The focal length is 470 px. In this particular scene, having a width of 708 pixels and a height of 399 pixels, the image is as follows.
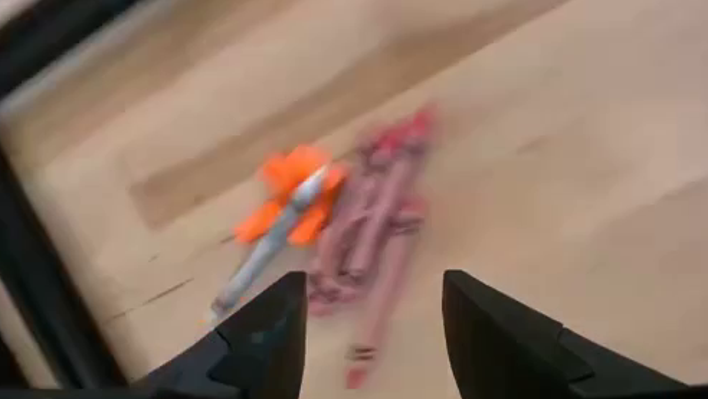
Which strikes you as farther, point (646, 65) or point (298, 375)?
point (646, 65)

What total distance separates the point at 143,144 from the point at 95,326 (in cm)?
9.6

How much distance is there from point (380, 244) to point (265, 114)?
78 mm

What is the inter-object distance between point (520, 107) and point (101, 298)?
0.219m

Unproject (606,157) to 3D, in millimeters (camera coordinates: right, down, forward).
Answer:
(105, -17, 197)

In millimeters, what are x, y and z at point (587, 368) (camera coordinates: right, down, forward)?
(32, 23, 63)

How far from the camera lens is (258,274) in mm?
216

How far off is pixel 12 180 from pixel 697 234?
1.034ft

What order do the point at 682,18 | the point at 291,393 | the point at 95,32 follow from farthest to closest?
the point at 95,32 > the point at 682,18 > the point at 291,393

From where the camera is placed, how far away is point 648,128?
19.5cm

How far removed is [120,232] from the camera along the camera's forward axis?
0.737 feet

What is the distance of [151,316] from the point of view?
0.226m

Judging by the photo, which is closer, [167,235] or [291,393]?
[291,393]

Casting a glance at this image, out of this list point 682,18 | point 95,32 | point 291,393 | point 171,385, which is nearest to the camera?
point 171,385

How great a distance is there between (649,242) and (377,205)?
0.376ft

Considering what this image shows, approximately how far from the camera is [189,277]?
22.2 cm

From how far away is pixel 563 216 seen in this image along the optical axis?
0.201m

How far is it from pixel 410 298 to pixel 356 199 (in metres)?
0.052

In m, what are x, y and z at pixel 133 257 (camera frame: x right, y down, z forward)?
(-0.109, 0.028, 0.225)

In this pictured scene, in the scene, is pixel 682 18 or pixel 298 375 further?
pixel 682 18

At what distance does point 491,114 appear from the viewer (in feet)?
0.659

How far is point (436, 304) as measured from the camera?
21.0cm

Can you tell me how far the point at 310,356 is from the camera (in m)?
0.218
